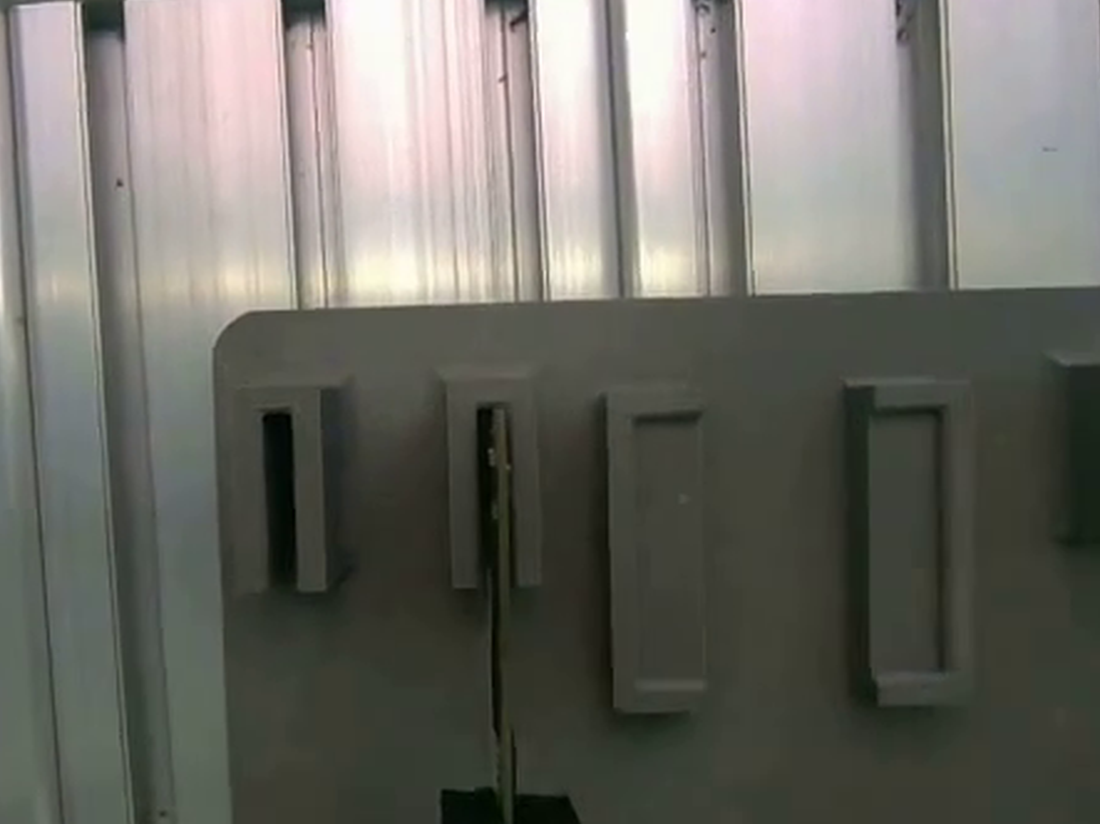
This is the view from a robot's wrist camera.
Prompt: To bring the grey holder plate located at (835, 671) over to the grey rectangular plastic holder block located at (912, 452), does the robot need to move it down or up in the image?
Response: up

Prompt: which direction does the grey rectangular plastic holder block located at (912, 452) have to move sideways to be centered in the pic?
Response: left

